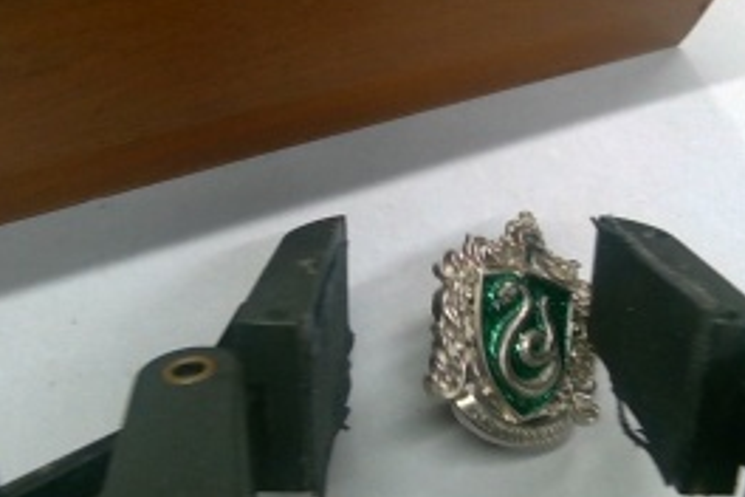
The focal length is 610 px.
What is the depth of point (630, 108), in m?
0.15
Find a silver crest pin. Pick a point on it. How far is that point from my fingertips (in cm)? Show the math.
Where the fingertips would meet: pixel (464, 268), depth ≈ 11.2 cm
Silver crest pin: pixel (512, 360), depth ≈ 10.5 cm
Ahead = object depth - fingertip depth = 10.5 - 11.2 = -0.7 cm
Right of the fingertips ≈ 0.8 cm
Down from the fingertips ≈ 1.6 cm
Total distance = sqrt(ahead^2 + right^2 + down^2) = sqrt((-0.7)^2 + 0.8^2 + 1.6^2) = 1.9 cm
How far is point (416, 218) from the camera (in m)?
0.12
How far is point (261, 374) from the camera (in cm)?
6.8
